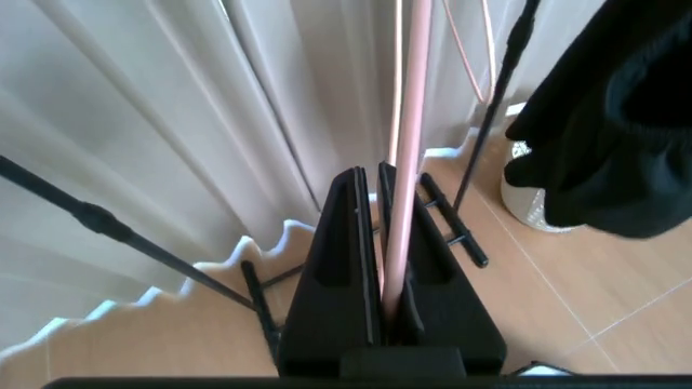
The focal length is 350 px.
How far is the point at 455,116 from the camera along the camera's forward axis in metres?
1.287

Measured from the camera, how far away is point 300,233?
137.7cm

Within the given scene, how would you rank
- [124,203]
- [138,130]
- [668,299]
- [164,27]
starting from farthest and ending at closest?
[668,299]
[124,203]
[138,130]
[164,27]

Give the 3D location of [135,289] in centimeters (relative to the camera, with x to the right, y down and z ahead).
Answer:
(-72.9, 34.3, 124.9)

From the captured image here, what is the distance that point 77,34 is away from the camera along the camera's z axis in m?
0.539

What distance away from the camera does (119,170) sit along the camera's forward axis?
78.1cm

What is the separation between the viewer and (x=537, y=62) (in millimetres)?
1227

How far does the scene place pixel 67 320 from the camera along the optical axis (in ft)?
4.287

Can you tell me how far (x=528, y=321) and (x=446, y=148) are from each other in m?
0.704

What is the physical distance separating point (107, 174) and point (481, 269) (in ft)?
3.705

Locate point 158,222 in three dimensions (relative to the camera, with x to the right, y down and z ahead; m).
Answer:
(-0.510, 0.082, 0.985)

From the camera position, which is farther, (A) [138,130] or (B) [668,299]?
(B) [668,299]

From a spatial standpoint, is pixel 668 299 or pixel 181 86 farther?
pixel 668 299

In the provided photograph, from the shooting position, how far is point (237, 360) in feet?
3.894

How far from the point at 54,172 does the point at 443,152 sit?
125.3 centimetres

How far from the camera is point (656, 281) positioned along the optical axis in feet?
3.679

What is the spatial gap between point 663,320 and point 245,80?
4.494 feet

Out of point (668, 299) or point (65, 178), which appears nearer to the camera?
point (65, 178)

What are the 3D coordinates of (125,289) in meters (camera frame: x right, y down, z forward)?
(-0.749, 0.336, 1.225)

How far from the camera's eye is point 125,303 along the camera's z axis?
131.3 centimetres

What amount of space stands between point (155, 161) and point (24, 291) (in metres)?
0.650

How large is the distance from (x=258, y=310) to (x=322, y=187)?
476mm

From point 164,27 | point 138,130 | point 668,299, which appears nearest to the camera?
point 164,27
